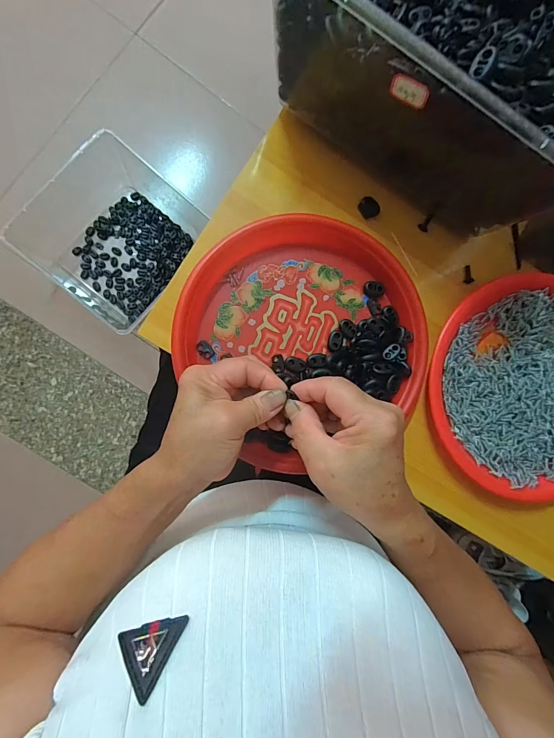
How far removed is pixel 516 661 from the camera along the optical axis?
0.25 meters

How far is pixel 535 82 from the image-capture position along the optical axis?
24.0 cm

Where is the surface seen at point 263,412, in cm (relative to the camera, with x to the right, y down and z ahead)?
(-1.0, 3.2, 24.8)

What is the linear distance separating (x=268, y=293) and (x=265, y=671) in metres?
0.28

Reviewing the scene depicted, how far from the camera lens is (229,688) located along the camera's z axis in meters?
0.16

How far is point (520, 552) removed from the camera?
0.38 meters

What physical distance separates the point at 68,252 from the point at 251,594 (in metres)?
0.87

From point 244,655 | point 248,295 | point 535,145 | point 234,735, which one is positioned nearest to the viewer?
point 234,735

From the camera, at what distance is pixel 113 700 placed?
0.518ft

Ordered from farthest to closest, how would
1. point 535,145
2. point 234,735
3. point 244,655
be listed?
point 535,145
point 244,655
point 234,735

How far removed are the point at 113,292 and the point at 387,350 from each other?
0.70 meters

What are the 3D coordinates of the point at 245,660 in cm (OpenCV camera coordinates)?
(-1.6, 14.8, 17.1)

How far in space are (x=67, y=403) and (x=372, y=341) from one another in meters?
0.75

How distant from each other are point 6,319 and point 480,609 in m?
0.99

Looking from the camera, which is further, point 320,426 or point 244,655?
point 320,426

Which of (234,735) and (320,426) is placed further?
(320,426)

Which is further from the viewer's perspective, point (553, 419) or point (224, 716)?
point (553, 419)

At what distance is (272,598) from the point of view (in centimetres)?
19.8

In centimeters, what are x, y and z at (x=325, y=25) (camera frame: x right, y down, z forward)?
(3.5, -24.4, 23.8)

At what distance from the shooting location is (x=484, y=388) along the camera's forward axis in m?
0.35

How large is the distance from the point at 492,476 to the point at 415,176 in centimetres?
32.2

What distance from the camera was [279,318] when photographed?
33.6 cm

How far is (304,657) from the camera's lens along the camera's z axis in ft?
0.58
